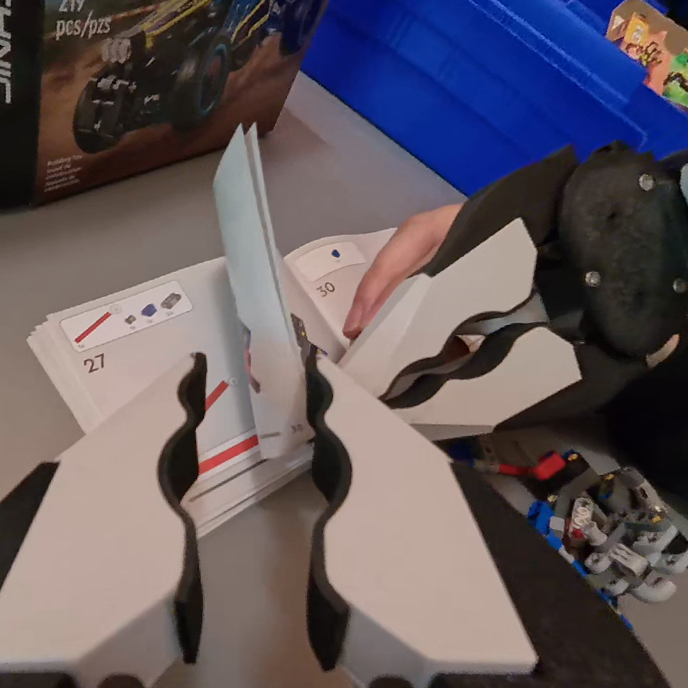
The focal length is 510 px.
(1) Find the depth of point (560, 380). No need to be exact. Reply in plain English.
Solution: From the lens, point (560, 380) is about 20 centimetres away.
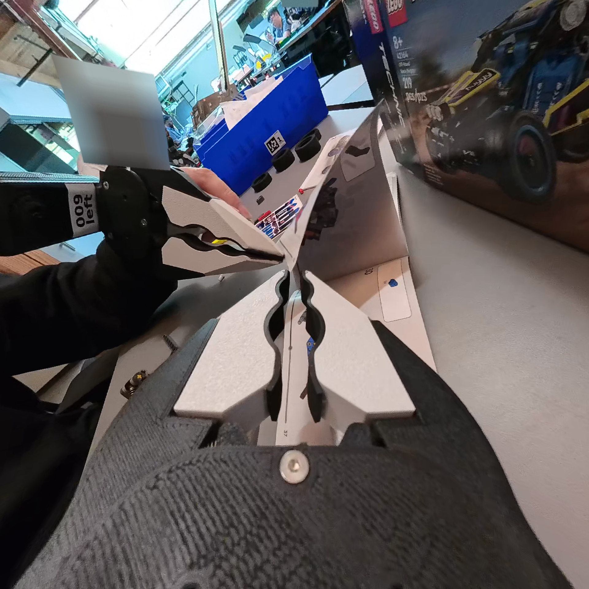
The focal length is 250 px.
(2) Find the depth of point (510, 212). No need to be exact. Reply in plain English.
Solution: From the lens, point (510, 212) is about 16 centimetres away.
